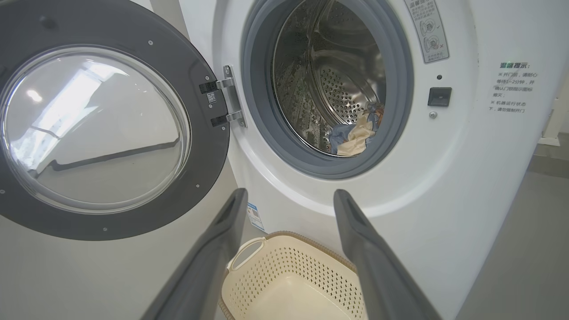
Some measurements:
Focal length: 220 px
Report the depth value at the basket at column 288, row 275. 60.8 centimeters
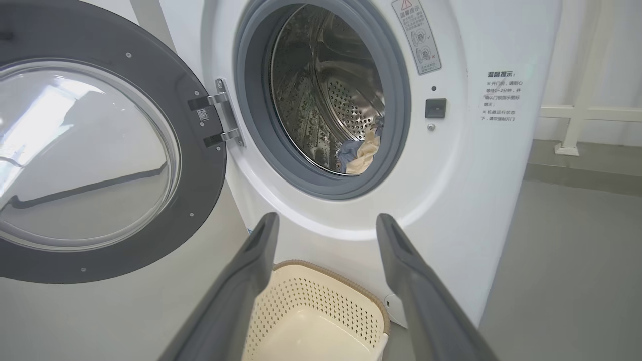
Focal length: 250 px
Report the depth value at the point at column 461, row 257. 34.3 centimeters
